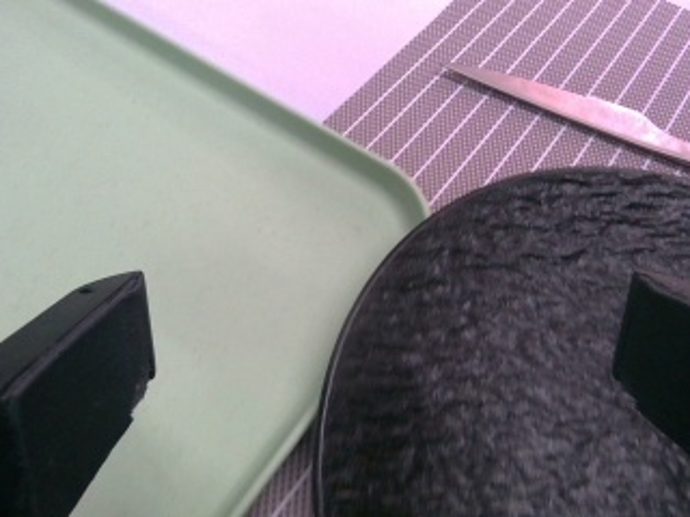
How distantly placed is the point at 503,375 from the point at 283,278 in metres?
0.083

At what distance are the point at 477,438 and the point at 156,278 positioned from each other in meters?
0.123

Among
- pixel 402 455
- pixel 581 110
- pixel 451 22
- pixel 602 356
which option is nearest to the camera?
pixel 402 455

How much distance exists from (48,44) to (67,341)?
0.739 ft

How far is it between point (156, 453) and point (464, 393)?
0.321 feet

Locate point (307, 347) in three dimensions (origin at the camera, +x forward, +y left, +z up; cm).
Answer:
(16.2, 1.3, -3.1)

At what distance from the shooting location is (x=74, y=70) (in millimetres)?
218

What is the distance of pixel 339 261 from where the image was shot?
0.585ft

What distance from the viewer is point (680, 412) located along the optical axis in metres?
0.077

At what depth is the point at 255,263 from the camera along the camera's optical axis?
0.176 metres

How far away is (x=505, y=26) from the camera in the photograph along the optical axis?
0.250 metres

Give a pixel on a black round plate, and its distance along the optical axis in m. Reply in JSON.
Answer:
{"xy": [529, 324], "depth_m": 0.158}

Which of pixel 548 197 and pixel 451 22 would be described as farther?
pixel 451 22

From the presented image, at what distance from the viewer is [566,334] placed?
0.158 meters

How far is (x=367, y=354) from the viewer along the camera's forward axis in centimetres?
14.4

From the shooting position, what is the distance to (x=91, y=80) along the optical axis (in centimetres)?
21.5

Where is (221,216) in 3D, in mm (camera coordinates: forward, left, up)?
(185, 49, 17)

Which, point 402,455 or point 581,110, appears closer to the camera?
point 402,455
